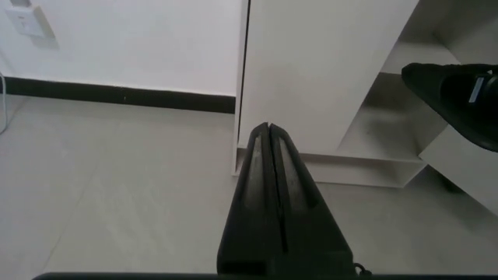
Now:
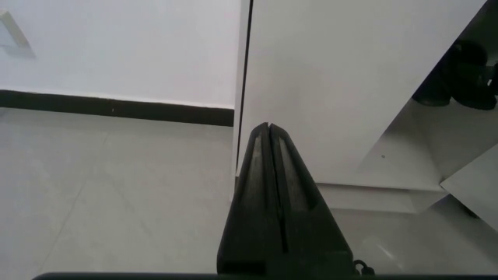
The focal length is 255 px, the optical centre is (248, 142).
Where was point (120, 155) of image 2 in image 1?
[132, 137]
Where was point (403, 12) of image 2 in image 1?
out of view
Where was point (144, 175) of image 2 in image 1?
[154, 154]
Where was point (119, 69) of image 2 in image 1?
[133, 59]
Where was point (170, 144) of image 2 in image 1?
[177, 128]
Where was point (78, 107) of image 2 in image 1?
[93, 95]
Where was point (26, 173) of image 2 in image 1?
[47, 151]
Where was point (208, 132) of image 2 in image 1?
[211, 118]
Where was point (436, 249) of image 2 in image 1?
[417, 218]
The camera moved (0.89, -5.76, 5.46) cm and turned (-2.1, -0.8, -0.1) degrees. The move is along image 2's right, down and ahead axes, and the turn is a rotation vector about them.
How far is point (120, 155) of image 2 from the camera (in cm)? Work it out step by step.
Match in image 1: (132, 137)
Lens distortion: small
With the camera's turn undone = (132, 137) rotated by (2.1, 0.8, 0.1) degrees = (136, 128)
Parallax in y = 128 − 155 = -27 px
Pixels from centre = 128 − 142 = -14 px
Depth = (focal length × move down − pixels from centre × move ahead) / parallax = (255 × (-5.76) − (-14) × 5.46) / (-27) = (-1468.8 − (-76.44)) / (-27) = -1392.36 / (-27) = 51.6 cm
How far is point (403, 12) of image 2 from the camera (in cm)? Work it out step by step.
Match in image 1: out of view, so can't triangulate
Depth by eye ≈ 20.1 cm
